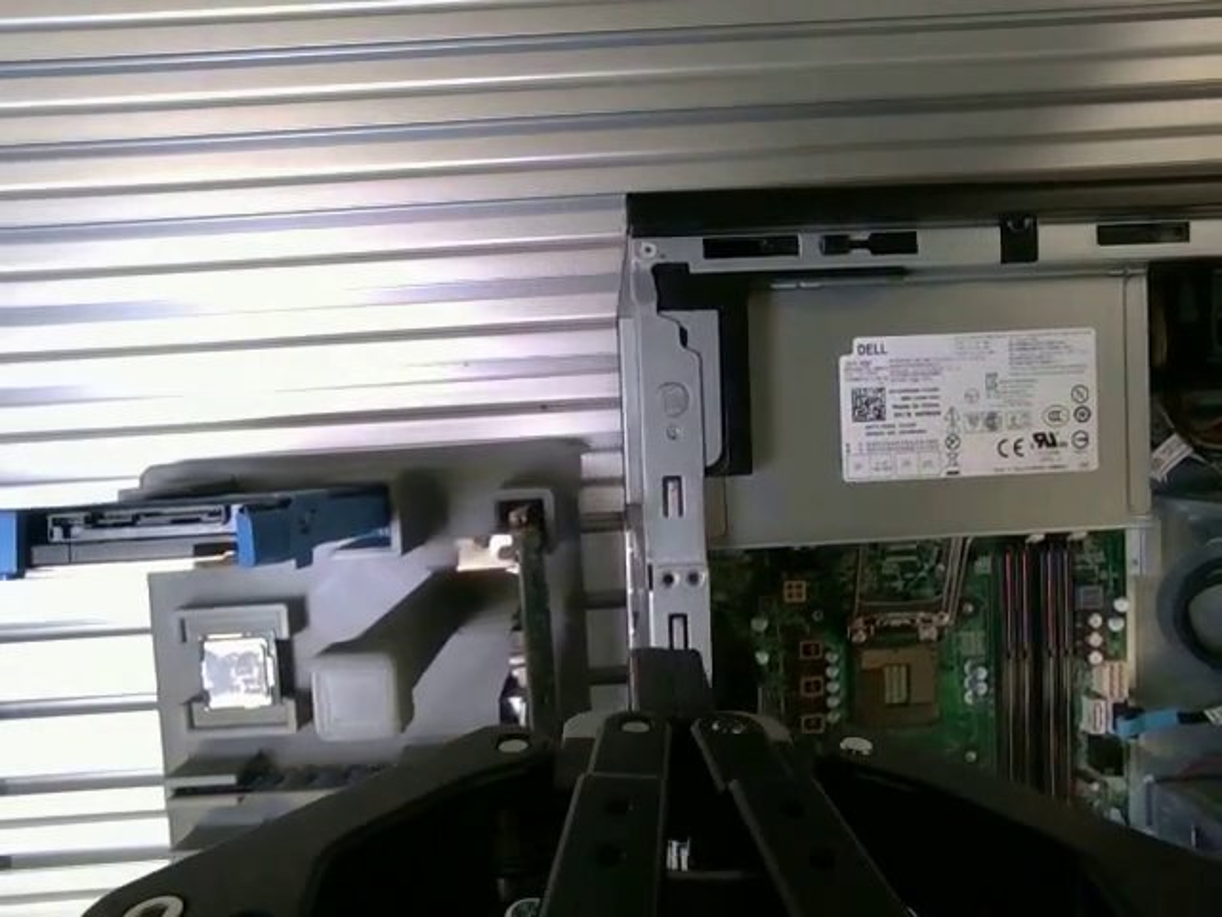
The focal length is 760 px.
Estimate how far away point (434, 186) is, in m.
0.371
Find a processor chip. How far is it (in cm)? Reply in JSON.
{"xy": [235, 660], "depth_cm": 36.2}
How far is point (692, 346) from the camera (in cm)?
20.8
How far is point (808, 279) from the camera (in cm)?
21.9
